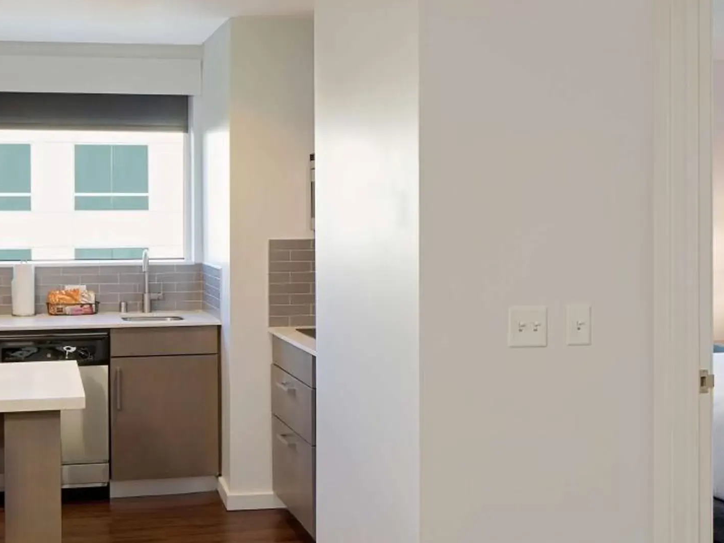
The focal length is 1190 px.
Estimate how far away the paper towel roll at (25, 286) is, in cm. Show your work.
Edges: (23, 262), (23, 316)
Physical span ≈ 29.2 cm
Apparent span = 316 − 262 = 54 px
Depth = focal length × physical span / apparent span = 1190 × 29.2 / 54 = 643.5 cm
